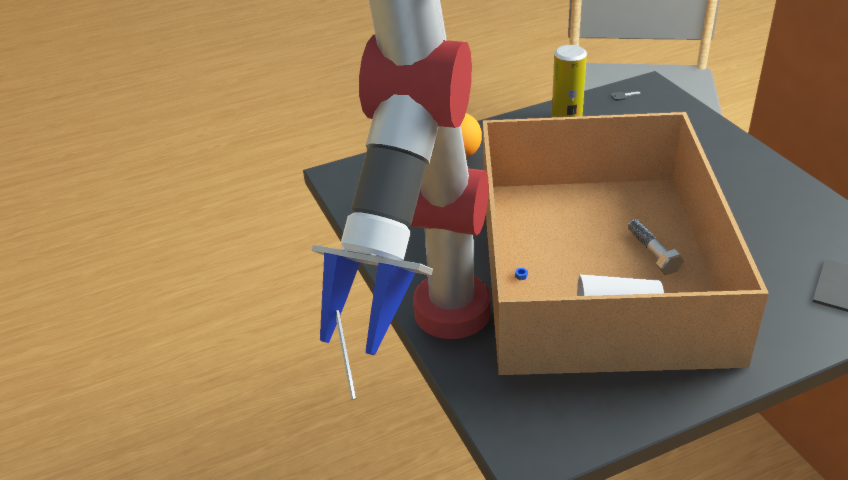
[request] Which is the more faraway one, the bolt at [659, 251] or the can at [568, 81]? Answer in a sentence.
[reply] The can, it's more distant.
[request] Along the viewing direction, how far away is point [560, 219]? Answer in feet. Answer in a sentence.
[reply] It's 4.2ft away.
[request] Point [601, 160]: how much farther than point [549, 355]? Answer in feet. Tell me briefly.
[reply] Close to 1.0ft.
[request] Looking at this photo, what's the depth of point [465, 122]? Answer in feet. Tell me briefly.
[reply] Looks like 4.5ft.
